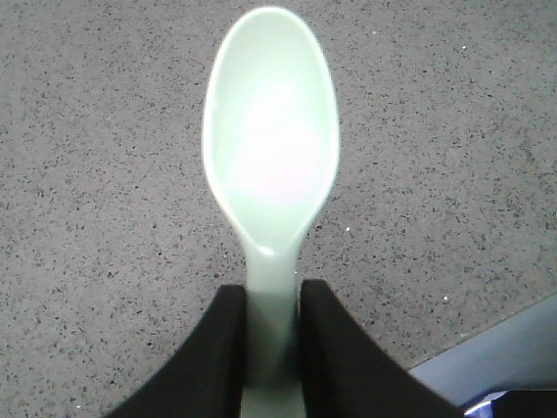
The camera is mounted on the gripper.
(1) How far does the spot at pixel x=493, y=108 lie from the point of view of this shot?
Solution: 35.2 centimeters
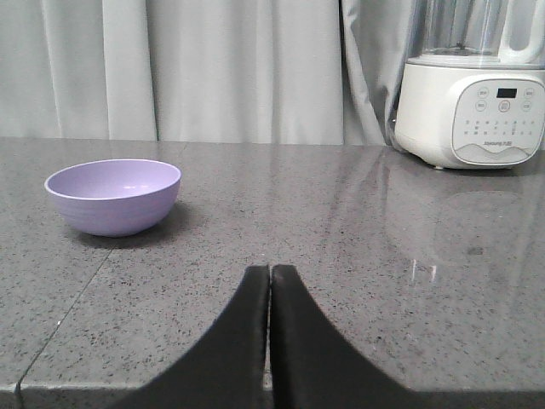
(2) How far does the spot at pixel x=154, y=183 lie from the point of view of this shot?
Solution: 50.2 centimeters
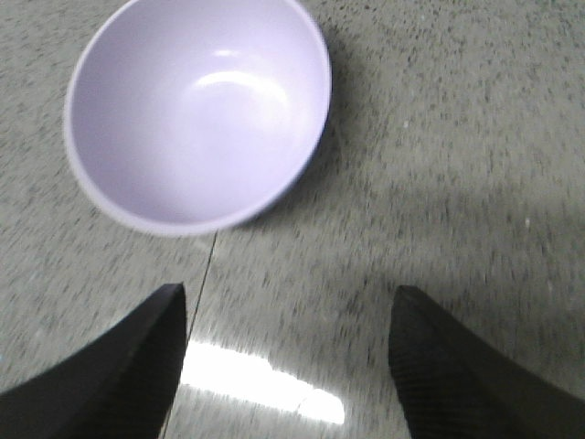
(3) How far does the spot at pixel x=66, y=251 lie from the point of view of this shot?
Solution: 27.9 centimeters
